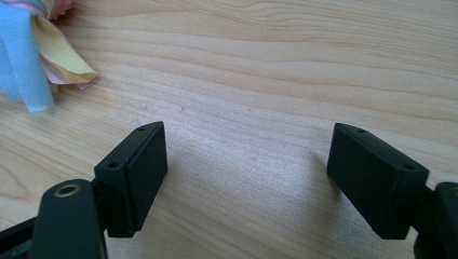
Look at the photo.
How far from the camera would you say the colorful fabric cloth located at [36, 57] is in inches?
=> 4.0
